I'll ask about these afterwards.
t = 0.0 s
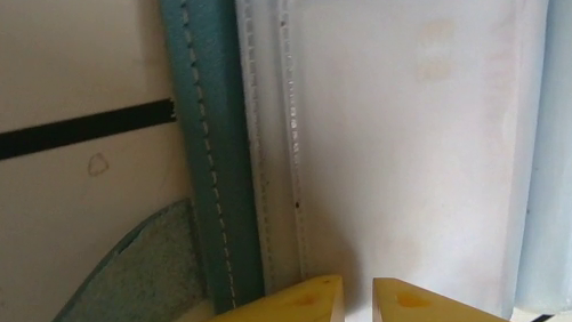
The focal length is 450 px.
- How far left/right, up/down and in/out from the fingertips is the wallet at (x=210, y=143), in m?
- 0.024 m left, 0.038 m up, 0.002 m back
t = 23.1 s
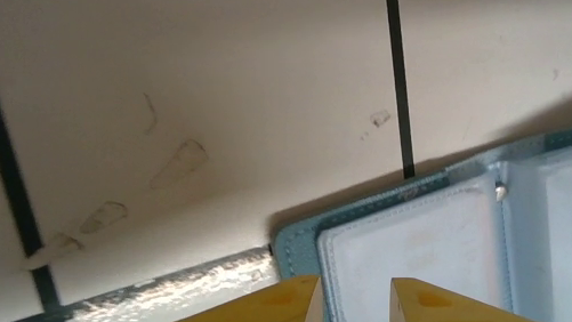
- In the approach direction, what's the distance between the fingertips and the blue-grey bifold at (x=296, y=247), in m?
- 0.030 m
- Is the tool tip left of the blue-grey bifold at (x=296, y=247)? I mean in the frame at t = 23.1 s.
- no
